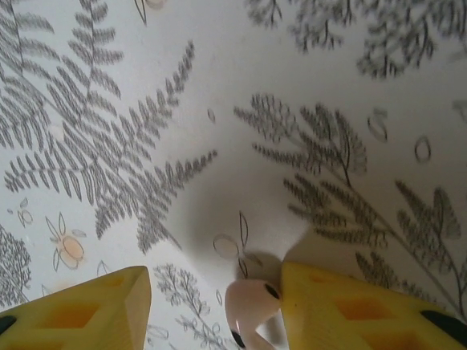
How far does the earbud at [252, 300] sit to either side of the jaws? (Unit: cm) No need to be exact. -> Probably 1 cm right.
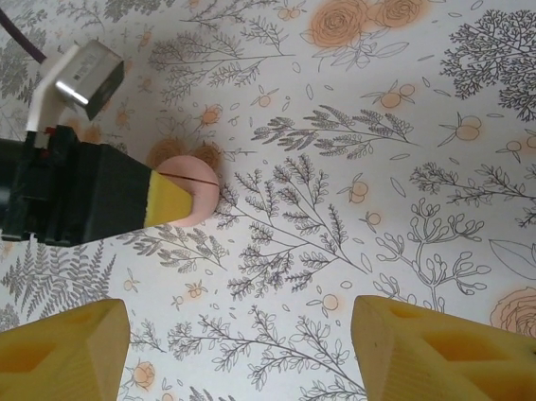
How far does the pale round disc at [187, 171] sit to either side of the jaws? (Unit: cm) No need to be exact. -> Probably 3 cm left.
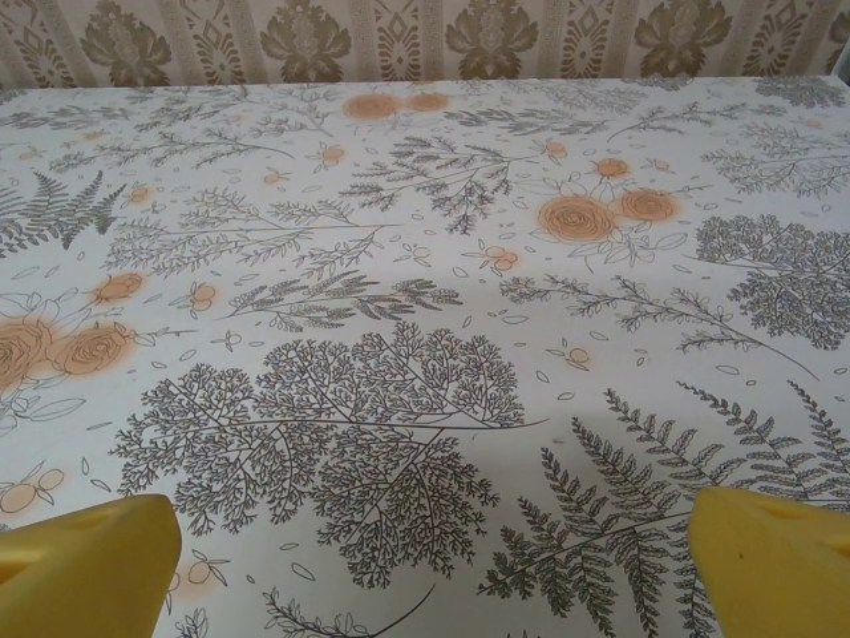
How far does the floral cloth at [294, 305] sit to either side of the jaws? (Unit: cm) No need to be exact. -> Probably 6 cm left.
